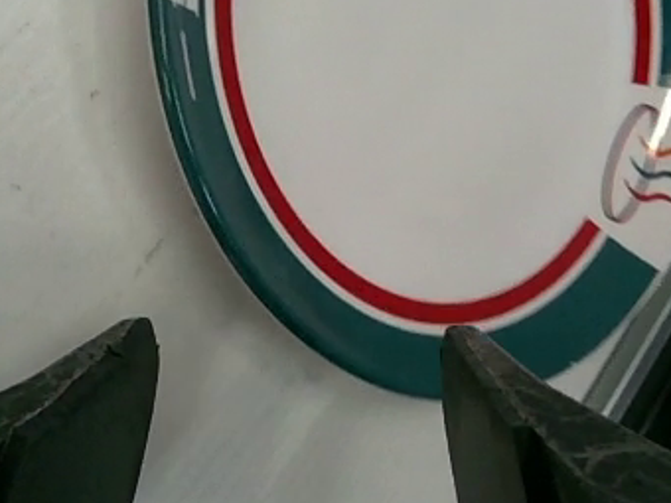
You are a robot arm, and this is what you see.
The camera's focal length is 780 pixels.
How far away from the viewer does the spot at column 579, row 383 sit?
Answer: approximately 27 cm
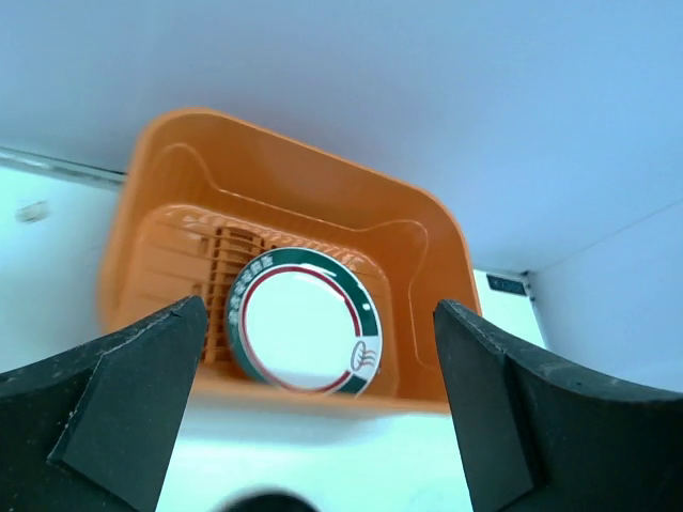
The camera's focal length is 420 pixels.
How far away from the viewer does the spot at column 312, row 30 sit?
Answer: approximately 39 cm
